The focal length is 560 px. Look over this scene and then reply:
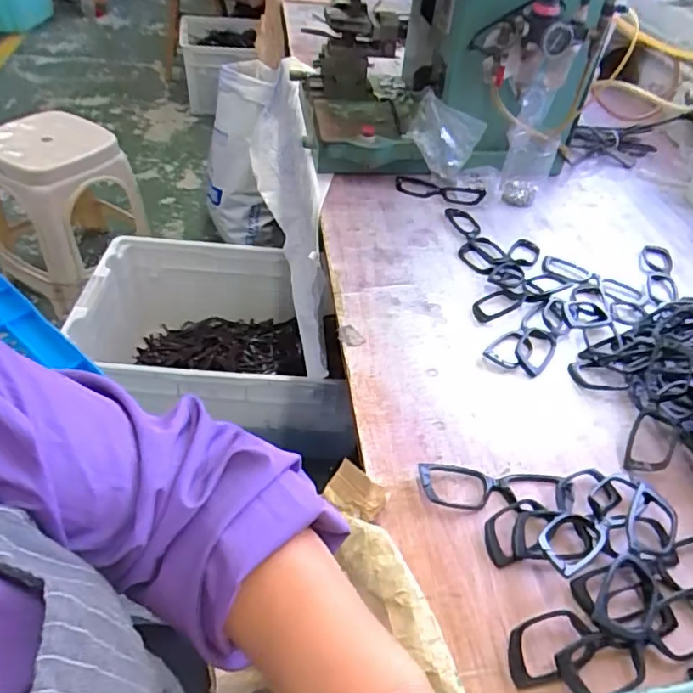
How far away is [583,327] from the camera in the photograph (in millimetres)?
662

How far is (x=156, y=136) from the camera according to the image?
237.7 cm

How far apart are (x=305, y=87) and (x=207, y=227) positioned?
108.6 cm

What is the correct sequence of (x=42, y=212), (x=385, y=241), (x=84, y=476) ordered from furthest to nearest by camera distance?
(x=42, y=212), (x=385, y=241), (x=84, y=476)

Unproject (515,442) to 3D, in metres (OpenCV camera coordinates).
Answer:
(0.165, 0.092, 0.545)

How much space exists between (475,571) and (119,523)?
11.35 inches

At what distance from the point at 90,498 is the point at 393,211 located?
2.138 ft

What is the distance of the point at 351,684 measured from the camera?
252mm

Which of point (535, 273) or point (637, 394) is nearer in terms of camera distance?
point (637, 394)

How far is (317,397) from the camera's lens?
1195mm

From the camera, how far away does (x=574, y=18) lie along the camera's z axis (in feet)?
2.404

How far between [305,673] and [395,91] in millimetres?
999

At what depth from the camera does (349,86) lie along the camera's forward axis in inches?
37.46

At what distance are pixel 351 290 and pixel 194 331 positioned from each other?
0.872m

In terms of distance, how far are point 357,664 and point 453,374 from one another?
14.92 inches

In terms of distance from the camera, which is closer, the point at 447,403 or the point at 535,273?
the point at 447,403

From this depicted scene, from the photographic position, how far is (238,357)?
137.3cm

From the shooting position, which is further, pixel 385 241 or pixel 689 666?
pixel 385 241

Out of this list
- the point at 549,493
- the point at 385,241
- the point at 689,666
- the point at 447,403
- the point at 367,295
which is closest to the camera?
the point at 689,666

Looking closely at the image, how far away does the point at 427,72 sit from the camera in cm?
87.0

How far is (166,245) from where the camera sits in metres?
1.410

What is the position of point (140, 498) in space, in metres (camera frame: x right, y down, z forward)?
(-0.105, 0.077, 0.295)

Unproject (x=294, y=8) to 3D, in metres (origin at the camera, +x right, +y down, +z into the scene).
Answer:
(-0.136, -0.885, 1.426)
